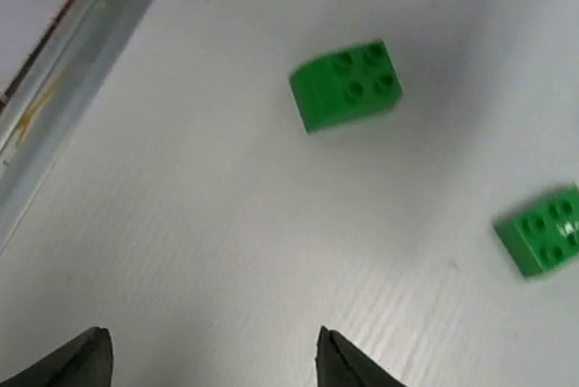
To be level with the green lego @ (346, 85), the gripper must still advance 17 cm.
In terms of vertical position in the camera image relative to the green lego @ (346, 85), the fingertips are further down.
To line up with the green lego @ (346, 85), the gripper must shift right.
